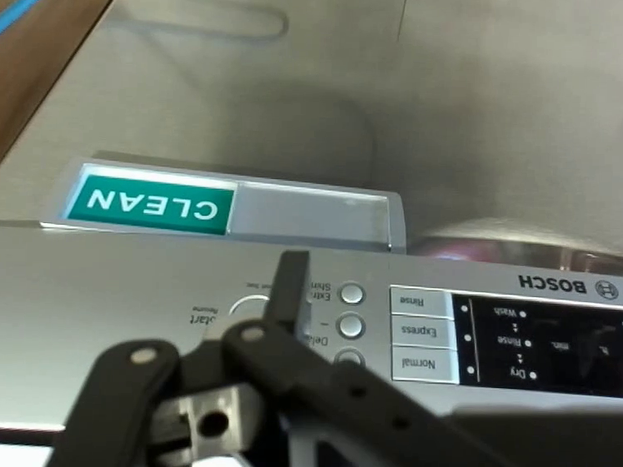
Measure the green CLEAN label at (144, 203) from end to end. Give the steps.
Physical span ~ 7.5 cm
Edge pixels: (76, 196), (229, 212)
Apparent span = sqrt((229 - 76)**2 + (212 - 196)**2) = 154 px
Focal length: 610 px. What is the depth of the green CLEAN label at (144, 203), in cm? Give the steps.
Distance = focal length * physical span / apparent span = 610 * 7.5 / 154 = 29.7 cm
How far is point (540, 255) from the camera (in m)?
0.34
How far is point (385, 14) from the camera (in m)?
0.53
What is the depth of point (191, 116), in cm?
37.4
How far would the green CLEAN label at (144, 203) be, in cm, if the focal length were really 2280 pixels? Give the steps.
Distance = focal length * physical span / apparent span = 2280 * 7.5 / 154 = 111.0 cm
